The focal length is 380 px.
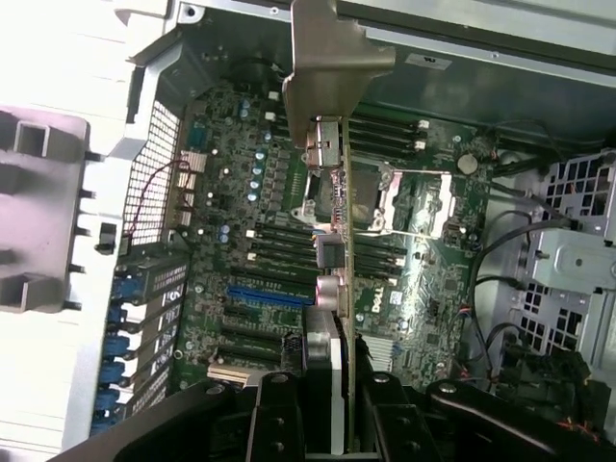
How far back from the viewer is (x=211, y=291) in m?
0.382

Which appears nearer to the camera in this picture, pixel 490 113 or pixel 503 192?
pixel 490 113

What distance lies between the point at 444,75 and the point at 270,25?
133 mm

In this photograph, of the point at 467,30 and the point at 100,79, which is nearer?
the point at 467,30

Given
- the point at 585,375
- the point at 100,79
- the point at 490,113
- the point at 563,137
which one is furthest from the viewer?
the point at 100,79

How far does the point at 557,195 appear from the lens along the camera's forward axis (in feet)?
1.215

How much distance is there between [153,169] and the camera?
29.6cm

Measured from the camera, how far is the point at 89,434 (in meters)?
0.236

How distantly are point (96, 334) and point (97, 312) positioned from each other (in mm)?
14

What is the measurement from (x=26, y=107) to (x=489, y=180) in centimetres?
48.4

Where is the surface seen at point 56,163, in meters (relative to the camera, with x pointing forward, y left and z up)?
(0.388, 0.260, 0.075)

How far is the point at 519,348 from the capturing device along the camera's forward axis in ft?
1.116

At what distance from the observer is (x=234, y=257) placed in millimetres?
380

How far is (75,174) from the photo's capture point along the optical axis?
390mm

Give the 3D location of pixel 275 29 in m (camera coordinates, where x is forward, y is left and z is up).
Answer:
(0.243, 0.020, 0.133)

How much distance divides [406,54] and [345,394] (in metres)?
0.233

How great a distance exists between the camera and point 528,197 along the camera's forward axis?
39.4 centimetres

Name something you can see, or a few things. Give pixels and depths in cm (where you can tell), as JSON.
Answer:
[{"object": "motherboard", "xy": [240, 241], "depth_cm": 37.9}, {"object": "gpu", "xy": [331, 259]}]
